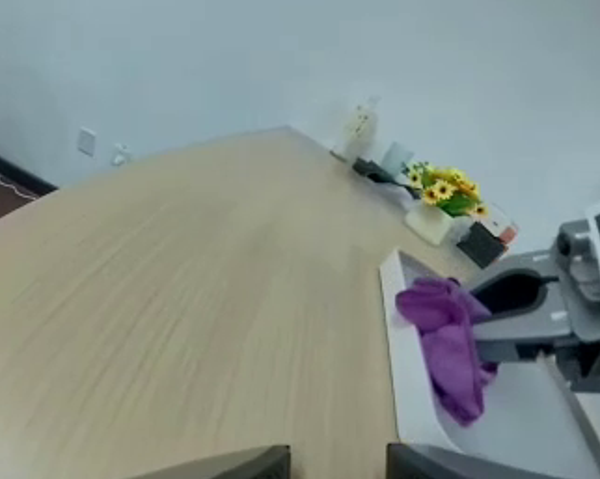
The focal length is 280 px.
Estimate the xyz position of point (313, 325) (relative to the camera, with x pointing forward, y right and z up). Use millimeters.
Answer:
(196, 9, -61)

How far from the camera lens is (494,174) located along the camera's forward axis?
2.770 ft

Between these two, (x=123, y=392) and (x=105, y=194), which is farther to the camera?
(x=105, y=194)

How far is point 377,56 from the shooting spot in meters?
0.801

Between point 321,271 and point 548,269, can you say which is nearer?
point 548,269

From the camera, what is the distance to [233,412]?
11.6 centimetres

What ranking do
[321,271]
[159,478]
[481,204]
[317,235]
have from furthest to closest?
[481,204] > [317,235] > [321,271] > [159,478]

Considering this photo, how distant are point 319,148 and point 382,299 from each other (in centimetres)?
67.4

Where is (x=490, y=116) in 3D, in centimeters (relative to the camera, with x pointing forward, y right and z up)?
(78.9, 58.7, 43.1)

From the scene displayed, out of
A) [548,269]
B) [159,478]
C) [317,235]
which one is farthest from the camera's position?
[317,235]

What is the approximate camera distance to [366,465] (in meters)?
0.114

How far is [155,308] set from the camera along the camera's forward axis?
0.486ft

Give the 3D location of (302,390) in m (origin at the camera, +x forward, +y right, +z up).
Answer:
(0.143, 0.000, -0.084)

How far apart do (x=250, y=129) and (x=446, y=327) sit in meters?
0.921

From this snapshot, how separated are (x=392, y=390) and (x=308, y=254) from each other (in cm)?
15.4

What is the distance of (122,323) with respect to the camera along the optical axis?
13.1 centimetres

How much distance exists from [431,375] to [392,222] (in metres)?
0.437

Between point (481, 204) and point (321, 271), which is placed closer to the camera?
point (321, 271)

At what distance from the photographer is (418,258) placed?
0.472 m

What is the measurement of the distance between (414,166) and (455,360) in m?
0.579

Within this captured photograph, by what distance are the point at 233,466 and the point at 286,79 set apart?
98.4 centimetres

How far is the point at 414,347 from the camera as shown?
176 millimetres

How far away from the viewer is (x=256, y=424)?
0.115 metres
